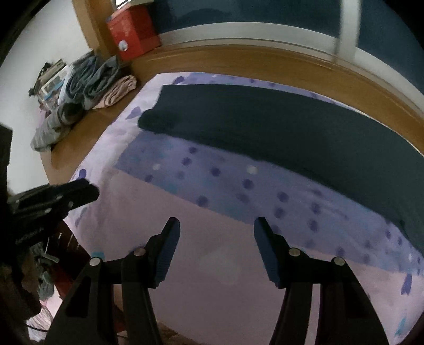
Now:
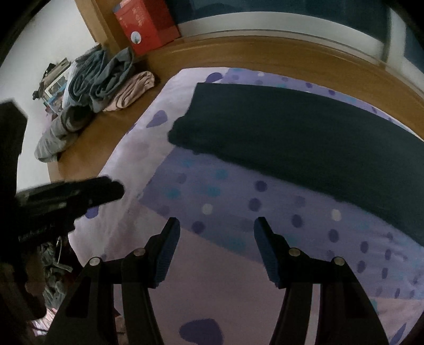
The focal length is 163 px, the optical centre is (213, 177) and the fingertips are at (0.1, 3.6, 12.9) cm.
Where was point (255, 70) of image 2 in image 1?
[211, 73]
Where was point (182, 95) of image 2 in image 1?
[154, 94]
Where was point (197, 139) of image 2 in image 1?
[159, 124]
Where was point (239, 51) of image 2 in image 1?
[204, 58]
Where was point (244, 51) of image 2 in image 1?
[208, 57]
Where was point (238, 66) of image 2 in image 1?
[199, 70]
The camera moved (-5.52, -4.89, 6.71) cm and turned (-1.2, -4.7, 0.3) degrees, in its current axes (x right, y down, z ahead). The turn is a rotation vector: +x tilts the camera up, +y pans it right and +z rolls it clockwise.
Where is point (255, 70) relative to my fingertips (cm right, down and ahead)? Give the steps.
In image 1: (211, 73)
Lens distortion: too large to triangulate
Estimated depth ≈ 23.3 cm
Right of the camera ≈ 7.5 cm
Down from the camera ≈ -18.6 cm
Offset = (right, down, depth) - fingertips = (7.5, -18.6, 23.3) - (0.1, 3.6, 12.9) = (7.4, -22.2, 10.4) cm
Between the fingers? no
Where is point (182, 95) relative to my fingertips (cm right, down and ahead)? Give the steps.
In image 1: (154, 94)
Lens distortion: too large to triangulate
Estimated depth ≈ 26.4 cm
Right of the camera ≈ -5.4 cm
Down from the camera ≈ -14.8 cm
Offset = (right, down, depth) - fingertips = (-5.4, -14.8, 26.4) - (0.1, 3.6, 12.9) = (-5.5, -18.4, 13.5) cm
Between the fingers? no
